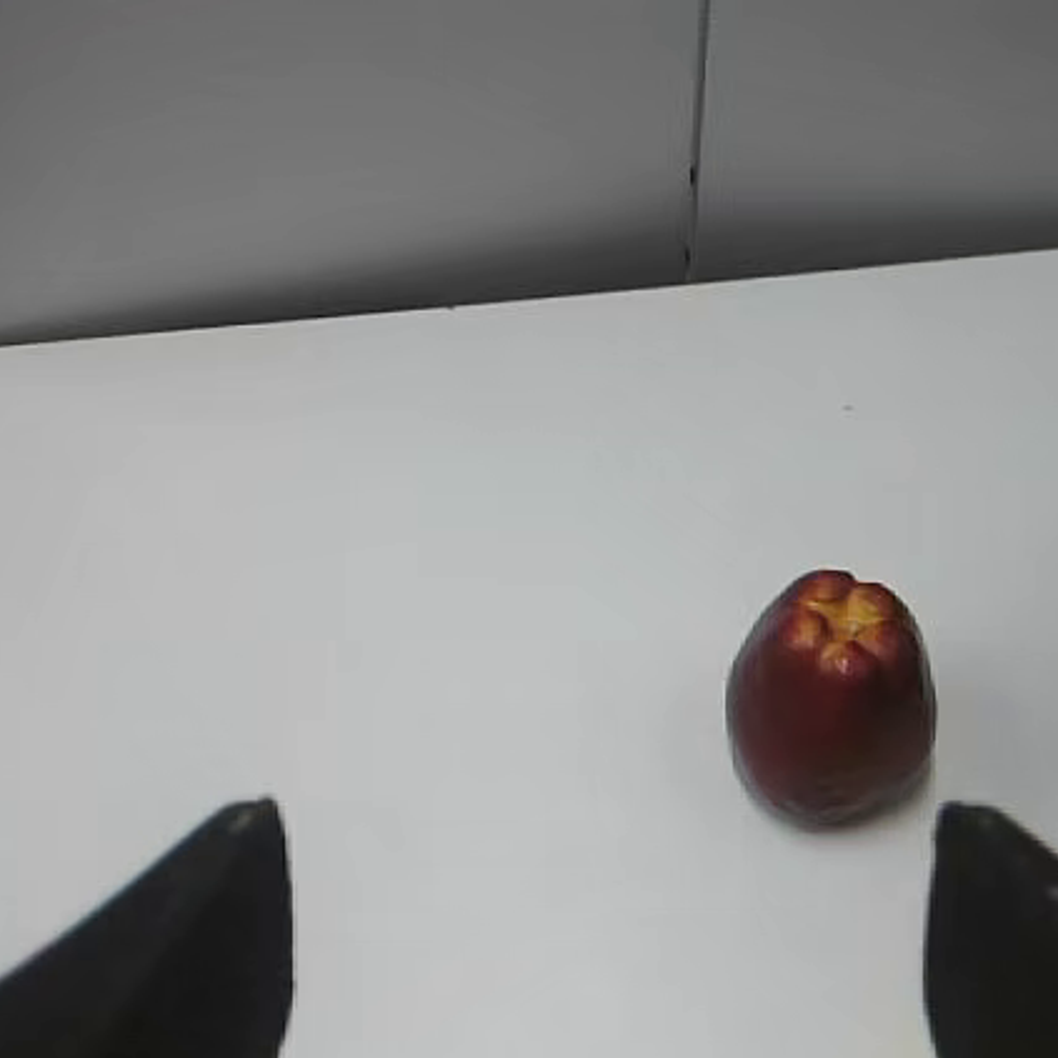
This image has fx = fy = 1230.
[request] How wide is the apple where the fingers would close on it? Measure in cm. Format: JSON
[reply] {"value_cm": 6.8}
